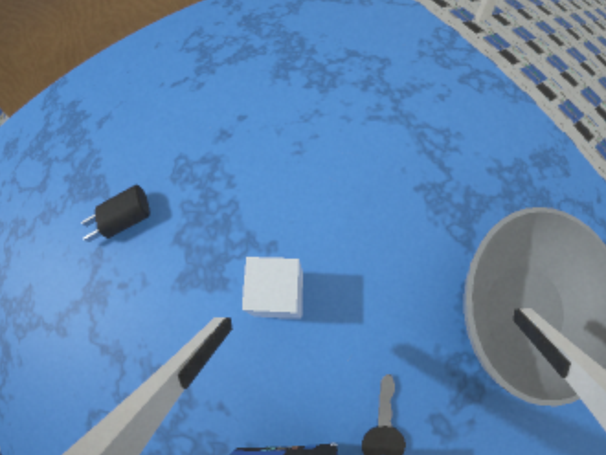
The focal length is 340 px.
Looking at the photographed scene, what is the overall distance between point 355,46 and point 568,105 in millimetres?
1372

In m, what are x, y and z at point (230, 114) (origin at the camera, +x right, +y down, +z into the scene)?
(-0.057, -0.084, 0.246)

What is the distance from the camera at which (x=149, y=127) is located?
249 millimetres

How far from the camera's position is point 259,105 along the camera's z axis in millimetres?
248

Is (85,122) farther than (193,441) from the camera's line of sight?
Yes

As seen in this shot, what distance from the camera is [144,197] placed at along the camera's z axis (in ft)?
0.71

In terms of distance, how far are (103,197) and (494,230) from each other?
0.862 feet

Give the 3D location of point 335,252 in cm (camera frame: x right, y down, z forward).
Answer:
(1.9, 1.5, 20.1)

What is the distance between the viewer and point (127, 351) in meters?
0.19

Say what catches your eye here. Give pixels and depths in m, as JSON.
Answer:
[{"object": "key", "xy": [384, 432], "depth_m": 0.157}, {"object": "charger", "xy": [118, 213], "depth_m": 0.203}, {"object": "cube", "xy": [272, 287], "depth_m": 0.168}, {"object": "bowl", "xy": [546, 281], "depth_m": 0.176}]

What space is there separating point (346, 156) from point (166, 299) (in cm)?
14.9

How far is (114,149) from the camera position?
0.24 meters

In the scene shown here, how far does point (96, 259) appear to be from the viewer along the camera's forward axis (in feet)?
0.69

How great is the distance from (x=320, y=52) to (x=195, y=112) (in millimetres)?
117

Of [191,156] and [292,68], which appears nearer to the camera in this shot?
[191,156]

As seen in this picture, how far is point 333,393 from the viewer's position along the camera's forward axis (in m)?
0.17

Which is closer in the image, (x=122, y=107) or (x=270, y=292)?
(x=270, y=292)

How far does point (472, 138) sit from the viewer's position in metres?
0.23
